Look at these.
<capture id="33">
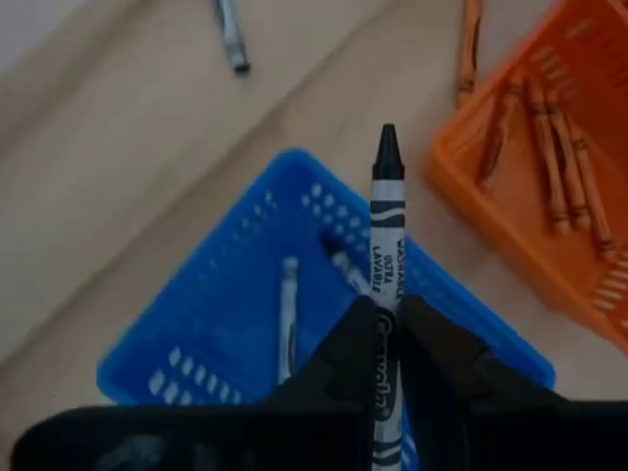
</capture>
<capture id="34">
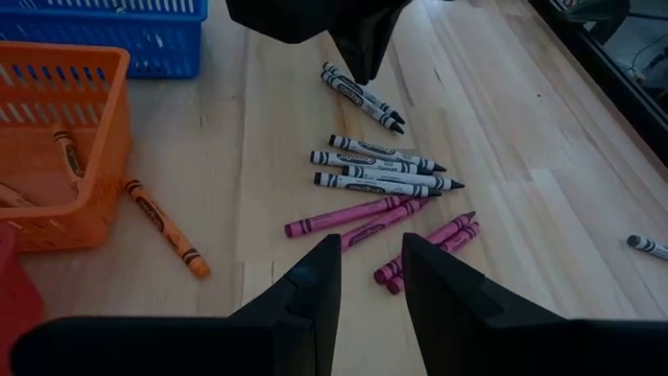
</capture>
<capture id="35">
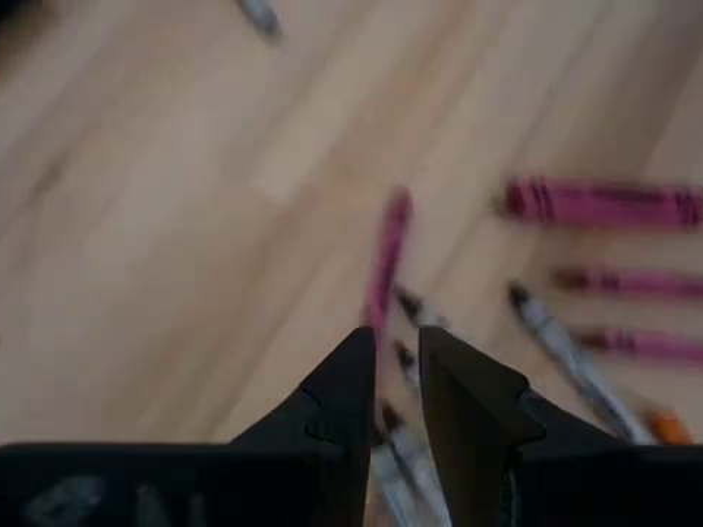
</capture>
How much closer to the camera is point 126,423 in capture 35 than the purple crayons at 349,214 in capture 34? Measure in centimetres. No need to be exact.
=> 5
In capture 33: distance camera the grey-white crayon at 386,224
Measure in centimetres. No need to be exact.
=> 9
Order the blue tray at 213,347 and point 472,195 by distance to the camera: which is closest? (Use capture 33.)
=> point 472,195
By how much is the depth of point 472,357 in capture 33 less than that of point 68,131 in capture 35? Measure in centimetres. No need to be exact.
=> 13
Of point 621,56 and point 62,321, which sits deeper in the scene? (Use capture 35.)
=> point 621,56
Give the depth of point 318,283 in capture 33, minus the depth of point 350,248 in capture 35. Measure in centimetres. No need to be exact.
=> 3
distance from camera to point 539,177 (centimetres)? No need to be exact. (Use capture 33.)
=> 23
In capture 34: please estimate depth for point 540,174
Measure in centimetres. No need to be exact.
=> 28
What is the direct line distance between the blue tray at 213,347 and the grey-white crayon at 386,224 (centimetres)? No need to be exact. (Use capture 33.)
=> 15
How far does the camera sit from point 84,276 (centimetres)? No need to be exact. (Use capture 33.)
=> 21
